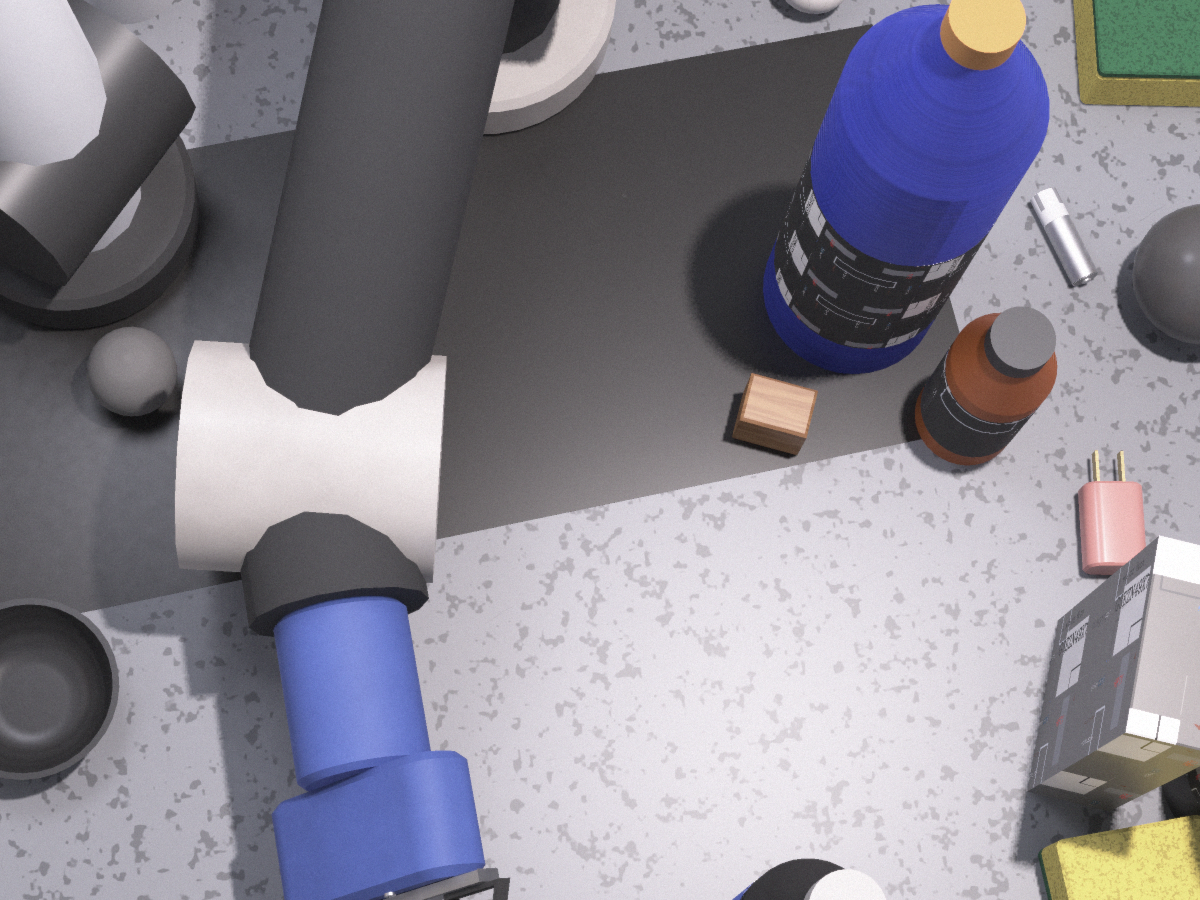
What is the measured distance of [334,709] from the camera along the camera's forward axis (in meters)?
1.044

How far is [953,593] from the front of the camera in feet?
3.948

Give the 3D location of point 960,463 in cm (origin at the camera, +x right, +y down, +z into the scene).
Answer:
(17.8, 0.7, 121.9)

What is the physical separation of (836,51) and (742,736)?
36.2cm

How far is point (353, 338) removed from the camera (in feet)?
3.447

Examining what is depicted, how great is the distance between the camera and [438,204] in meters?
1.049

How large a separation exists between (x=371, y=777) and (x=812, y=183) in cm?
32.2

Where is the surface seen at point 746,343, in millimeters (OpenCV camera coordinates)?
(73, -53, 1231)

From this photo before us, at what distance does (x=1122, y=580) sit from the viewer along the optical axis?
3.565ft

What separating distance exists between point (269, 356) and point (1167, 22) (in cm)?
50.2

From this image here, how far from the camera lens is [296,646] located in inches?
41.65

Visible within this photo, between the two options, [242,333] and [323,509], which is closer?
[323,509]

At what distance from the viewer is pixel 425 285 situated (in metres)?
1.061

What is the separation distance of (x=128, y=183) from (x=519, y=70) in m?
0.214

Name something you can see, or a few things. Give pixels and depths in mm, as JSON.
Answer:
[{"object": "ball", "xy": [131, 371], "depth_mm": 1160}, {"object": "block", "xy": [775, 414], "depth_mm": 1187}]

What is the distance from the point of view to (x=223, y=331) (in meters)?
1.213

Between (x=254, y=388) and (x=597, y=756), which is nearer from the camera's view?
(x=254, y=388)
